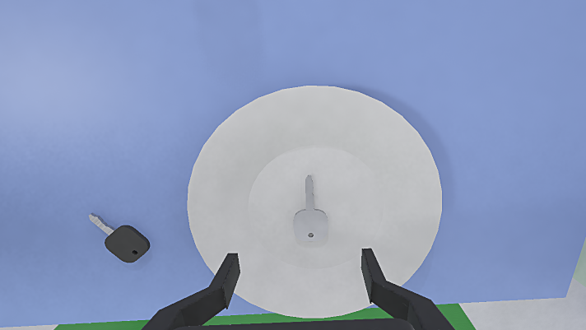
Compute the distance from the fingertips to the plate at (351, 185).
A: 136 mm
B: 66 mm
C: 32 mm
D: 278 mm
B
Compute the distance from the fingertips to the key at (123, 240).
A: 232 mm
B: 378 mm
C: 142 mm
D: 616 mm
C
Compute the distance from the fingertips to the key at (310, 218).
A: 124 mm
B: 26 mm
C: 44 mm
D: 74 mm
C
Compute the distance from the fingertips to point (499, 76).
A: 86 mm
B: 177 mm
B
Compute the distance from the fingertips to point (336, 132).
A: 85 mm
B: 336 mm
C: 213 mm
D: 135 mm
A
